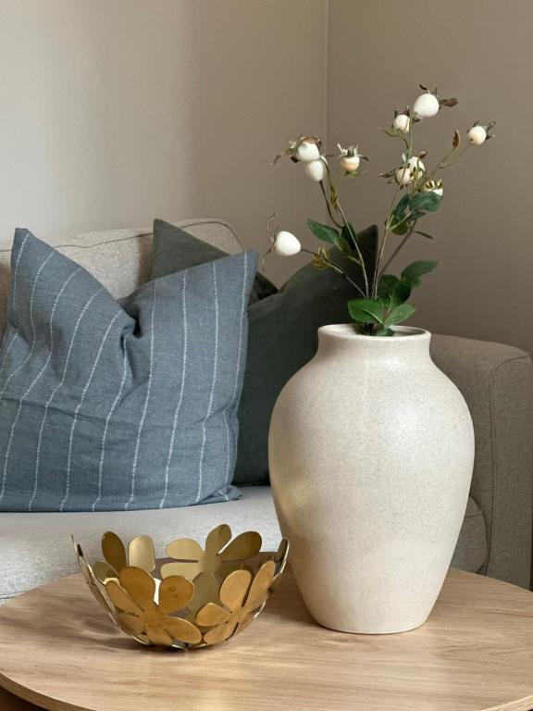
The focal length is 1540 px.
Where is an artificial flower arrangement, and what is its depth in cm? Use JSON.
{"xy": [399, 218], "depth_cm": 150.8}
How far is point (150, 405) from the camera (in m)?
1.935
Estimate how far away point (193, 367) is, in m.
1.968
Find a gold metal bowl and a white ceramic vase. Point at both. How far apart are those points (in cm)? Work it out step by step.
Gold metal bowl: pixel (184, 586), depth ~ 140.6 cm
White ceramic vase: pixel (372, 478), depth ~ 143.9 cm
Gap across the image ~ 19.9 cm
Depth gap = 143.9 - 140.6 = 3.3 cm
Distance = sqrt(gap across the image**2 + depth gap**2) = sqrt(19.9**2 + 3.3**2) = 20.2 cm
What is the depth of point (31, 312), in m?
1.994
